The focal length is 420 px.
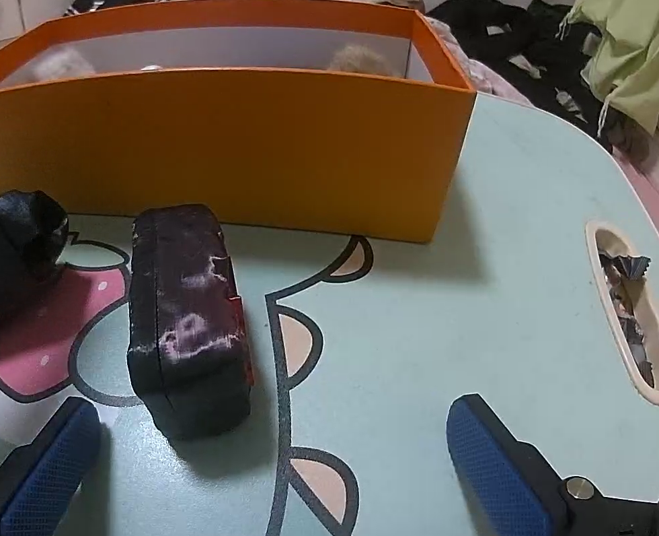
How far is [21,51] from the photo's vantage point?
20.4 cm

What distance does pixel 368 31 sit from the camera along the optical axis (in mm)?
239

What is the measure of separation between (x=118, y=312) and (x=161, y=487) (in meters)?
0.077

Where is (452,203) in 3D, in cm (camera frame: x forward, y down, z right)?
(23.1, -3.7, 7.1)

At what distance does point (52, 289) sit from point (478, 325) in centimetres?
19.3

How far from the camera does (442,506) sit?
115 mm

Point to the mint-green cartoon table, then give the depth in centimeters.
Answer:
(475,295), 18.3 centimeters

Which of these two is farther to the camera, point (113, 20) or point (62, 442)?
point (113, 20)

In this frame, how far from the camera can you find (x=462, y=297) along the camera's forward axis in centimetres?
18.2

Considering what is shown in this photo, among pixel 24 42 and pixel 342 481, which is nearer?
pixel 342 481

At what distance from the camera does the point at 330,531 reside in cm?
10.8

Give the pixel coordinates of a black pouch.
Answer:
[186, 322]

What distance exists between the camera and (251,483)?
0.386 feet

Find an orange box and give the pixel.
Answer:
[206, 147]

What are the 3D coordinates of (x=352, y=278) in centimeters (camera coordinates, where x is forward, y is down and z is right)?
(18.5, 0.5, 1.0)

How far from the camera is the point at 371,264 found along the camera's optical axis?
0.191 metres

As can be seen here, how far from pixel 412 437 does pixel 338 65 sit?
22.4 centimetres

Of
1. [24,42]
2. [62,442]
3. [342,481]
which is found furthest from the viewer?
[24,42]

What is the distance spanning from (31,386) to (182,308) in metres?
0.085

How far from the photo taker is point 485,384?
0.151 meters
